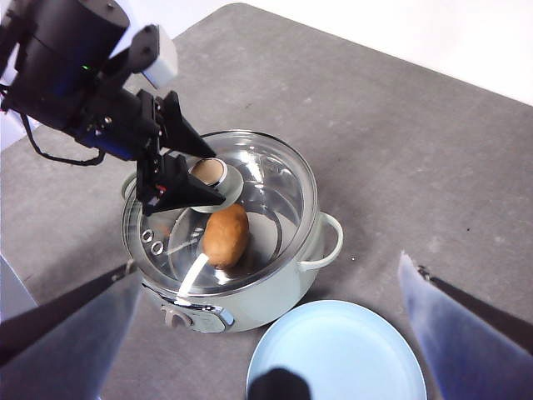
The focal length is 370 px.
Taking the potato as zero, is the gripper's sideways error toward the camera's right or left?
(a) left (b) right
(b) right
Sweeping right in the camera image, does the gripper travel toward or away from the potato?
(a) away from (b) toward
(a) away from
